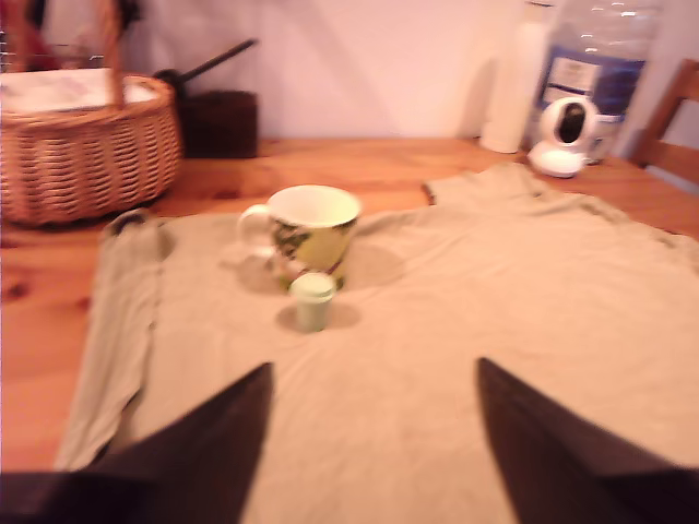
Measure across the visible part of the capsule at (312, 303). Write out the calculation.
Physical size ≈ 5.0 cm
Edges: (312, 272), (312, 331)
Size in pixels = 331 − 272 = 59 px
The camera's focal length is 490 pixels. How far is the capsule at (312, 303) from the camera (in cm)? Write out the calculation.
Depth = focal length × physical size ÷ size in pixels = 490 × 5.0 ÷ 59 = 41.5 cm
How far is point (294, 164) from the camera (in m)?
0.735
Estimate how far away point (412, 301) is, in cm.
46.6
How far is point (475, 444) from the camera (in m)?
0.334
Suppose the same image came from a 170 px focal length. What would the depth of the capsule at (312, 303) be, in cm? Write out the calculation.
Depth = focal length × physical size ÷ size in pixels = 170 × 5.0 ÷ 59 = 14.4 cm
